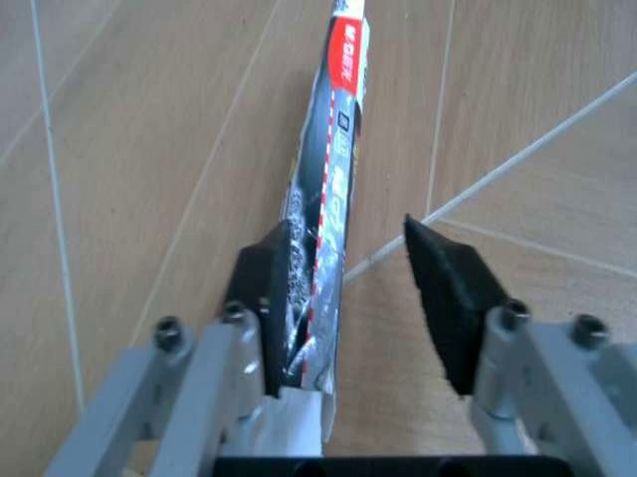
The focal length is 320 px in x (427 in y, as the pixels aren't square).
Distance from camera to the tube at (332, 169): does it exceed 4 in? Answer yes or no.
yes
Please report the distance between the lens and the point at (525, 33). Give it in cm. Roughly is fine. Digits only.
25
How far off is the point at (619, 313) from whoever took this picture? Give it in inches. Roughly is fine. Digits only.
6
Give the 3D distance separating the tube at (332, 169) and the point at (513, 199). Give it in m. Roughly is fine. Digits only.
0.12
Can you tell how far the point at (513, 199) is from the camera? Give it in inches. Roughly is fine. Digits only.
8
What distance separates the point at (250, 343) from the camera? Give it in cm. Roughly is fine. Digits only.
9
